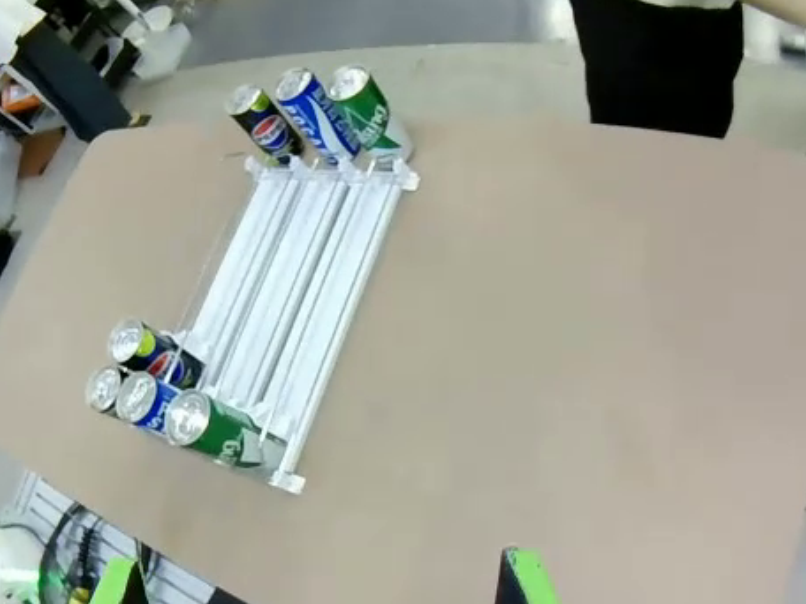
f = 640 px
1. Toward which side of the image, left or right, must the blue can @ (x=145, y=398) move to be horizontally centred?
right
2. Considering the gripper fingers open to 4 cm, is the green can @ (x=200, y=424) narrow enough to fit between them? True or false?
false
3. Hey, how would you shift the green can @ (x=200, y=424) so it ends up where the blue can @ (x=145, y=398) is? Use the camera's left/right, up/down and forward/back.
6.2 cm left, 2.1 cm up, 4.1 cm forward
